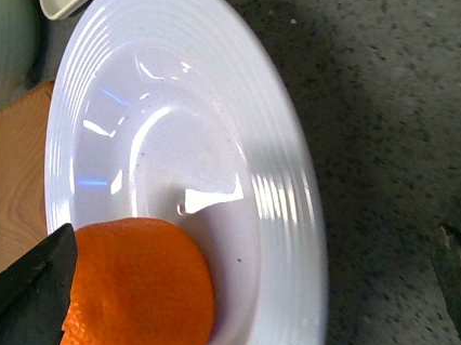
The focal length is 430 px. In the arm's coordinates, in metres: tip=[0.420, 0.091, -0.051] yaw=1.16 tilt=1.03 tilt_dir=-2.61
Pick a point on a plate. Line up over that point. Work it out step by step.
Plate: at (173, 124)
Going straight down, the gripper lands at: (315, 223)
Offset right in the image ≈ -0.110 m
Offset up in the image ≈ 0.029 m
Image right, in the arm's axes = (cos(yaw), sin(yaw)) = (cos(1.16), sin(1.16)) = (0.399, 0.917)
Image up, in the arm's axes = (-sin(yaw), cos(yaw)) = (-0.917, 0.399)
Move = offset right · image right + offset up · image up = -0.110 · (0.399, 0.917) + 0.029 · (-0.917, 0.399) = (-0.070, -0.089) m
New position = tip + move = (0.420, 0.091) + (-0.070, -0.089) = (0.350, 0.002) m
Length of the move = √((-0.070)² + (-0.089)²) = 0.113 m
Already lined up (within 0.02 m)? 0.113 ≥ 0.02, so no
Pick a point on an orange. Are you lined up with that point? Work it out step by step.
Orange: at (140, 316)
Going straight down, the gripper lands at: (315, 223)
Offset right in the image ≈ -0.070 m
Offset up in the image ≈ -0.046 m
Image right, in the arm's axes = (cos(yaw), sin(yaw)) = (cos(1.16), sin(1.16)) = (0.399, 0.917)
Image up, in the arm's axes = (-sin(yaw), cos(yaw)) = (-0.917, 0.399)
Move = offset right · image right + offset up · image up = -0.070 · (0.399, 0.917) + (-0.046) · (-0.917, 0.399) = (0.014, -0.083) m
New position = tip + move = (0.420, 0.091) + (0.014, -0.083) = (0.434, 0.008) m
Length of the move = √(0.014² + (-0.083)²) = 0.084 m
Lined up (within 0.02 m)? 0.084 ≥ 0.02, so no
